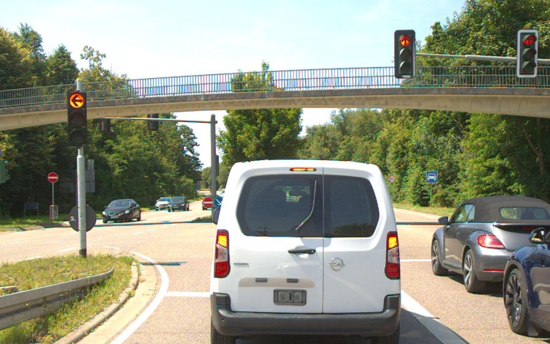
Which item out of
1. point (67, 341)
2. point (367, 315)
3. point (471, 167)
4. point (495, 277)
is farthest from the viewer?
point (471, 167)

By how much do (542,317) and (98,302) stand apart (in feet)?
18.3

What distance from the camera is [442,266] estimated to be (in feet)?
46.2

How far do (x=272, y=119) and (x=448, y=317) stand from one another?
39.2 meters

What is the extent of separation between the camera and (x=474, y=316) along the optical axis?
9175 mm

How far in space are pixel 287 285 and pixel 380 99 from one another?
3093 centimetres

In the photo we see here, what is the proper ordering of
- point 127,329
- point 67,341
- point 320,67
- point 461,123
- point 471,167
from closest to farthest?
point 67,341, point 127,329, point 320,67, point 471,167, point 461,123

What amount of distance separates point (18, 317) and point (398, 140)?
65202mm

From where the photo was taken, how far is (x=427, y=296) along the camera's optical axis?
10992 mm

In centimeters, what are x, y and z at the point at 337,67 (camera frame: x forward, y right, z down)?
(3651, 307, -486)

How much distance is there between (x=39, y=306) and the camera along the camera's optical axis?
325 inches

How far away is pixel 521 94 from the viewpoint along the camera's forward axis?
34.4 meters

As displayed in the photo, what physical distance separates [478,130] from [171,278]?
3704 centimetres

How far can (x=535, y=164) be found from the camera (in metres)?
41.6

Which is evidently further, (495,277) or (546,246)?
(495,277)

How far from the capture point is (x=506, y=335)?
794 cm

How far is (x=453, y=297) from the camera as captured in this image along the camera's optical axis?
11001mm

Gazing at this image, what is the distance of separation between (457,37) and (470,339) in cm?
3394

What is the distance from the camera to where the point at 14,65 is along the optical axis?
2385 inches

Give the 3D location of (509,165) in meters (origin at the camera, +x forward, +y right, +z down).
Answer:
(44.85, 14.23, -0.42)

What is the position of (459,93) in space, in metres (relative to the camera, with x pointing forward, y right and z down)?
(34.97, 8.68, -3.53)

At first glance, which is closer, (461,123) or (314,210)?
(314,210)

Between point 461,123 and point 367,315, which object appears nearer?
point 367,315
